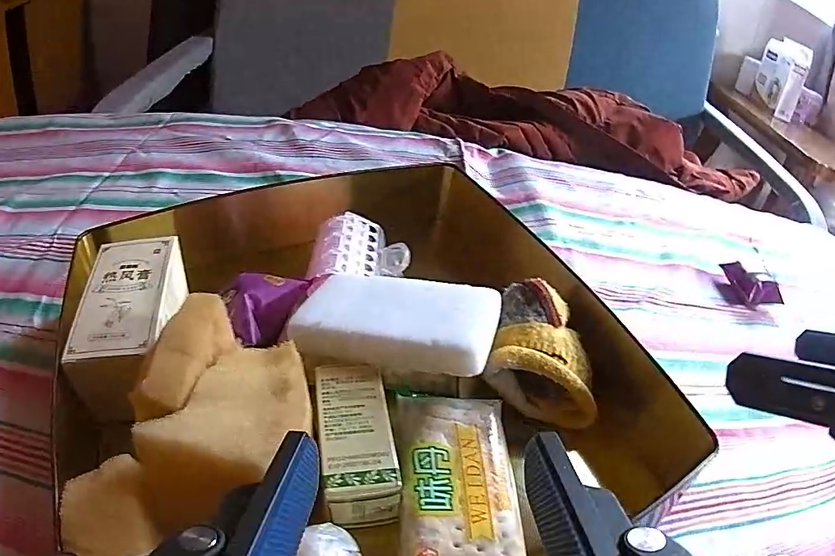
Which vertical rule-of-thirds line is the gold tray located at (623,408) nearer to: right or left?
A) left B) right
B)
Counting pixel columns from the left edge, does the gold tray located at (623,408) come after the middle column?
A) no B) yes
B)
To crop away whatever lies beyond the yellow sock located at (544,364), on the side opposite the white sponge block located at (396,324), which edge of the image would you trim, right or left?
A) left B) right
B)
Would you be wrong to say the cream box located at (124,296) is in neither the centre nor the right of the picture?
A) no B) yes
A)
